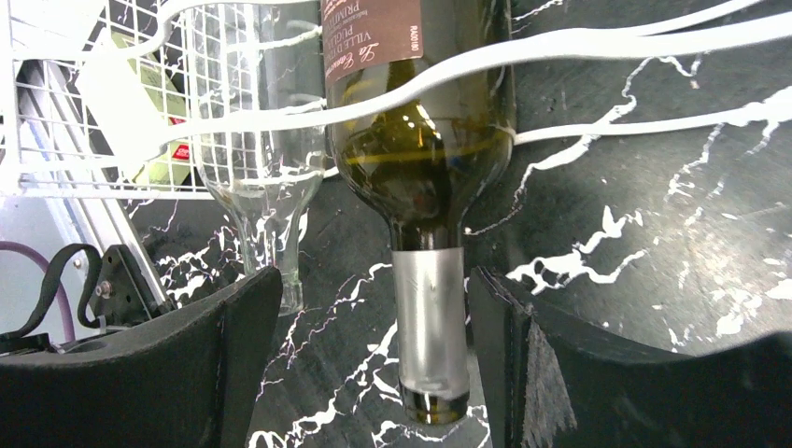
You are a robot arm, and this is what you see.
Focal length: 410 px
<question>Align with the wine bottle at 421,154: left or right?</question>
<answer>right</answer>
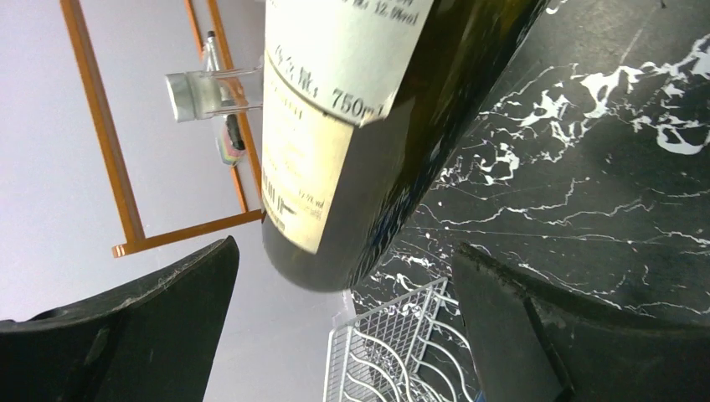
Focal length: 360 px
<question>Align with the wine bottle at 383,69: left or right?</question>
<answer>right</answer>
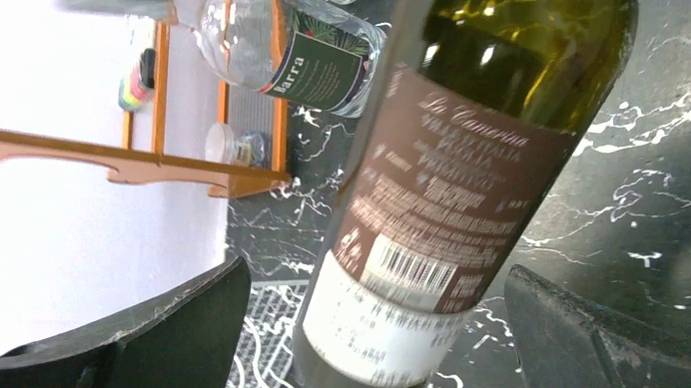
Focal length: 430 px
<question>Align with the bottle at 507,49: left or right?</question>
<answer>right</answer>
